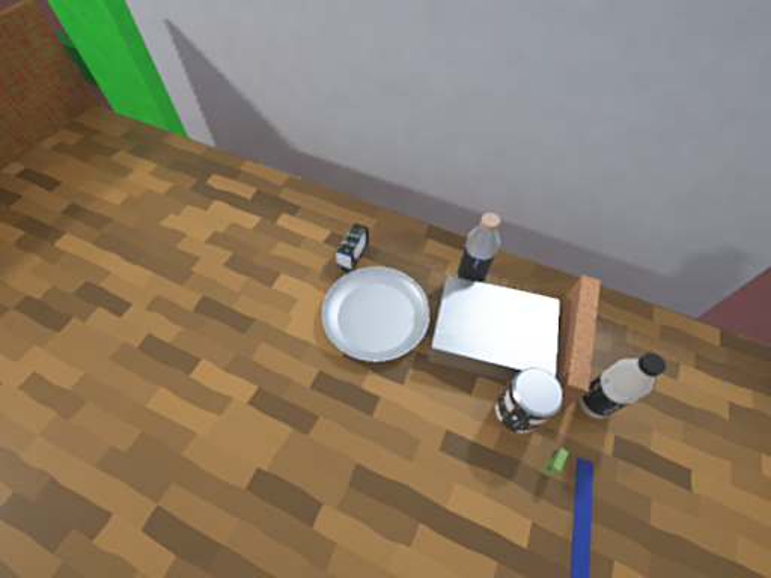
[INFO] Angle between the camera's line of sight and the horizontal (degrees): 58
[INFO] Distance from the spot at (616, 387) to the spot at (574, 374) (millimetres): 62
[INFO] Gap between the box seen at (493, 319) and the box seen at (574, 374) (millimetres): 13
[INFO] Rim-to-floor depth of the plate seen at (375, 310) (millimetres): 22
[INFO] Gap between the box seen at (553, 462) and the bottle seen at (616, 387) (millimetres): 99
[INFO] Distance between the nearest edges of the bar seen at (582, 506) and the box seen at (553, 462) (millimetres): 32
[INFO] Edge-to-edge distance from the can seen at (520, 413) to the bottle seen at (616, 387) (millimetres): 74
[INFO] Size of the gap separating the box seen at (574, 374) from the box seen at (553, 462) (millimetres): 88
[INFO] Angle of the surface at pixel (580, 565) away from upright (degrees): 88
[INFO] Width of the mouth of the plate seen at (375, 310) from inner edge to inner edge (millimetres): 196
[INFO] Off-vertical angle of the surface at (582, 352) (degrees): 90
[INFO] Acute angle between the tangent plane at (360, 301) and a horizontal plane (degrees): 0
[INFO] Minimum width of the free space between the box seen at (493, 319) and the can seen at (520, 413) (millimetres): 12
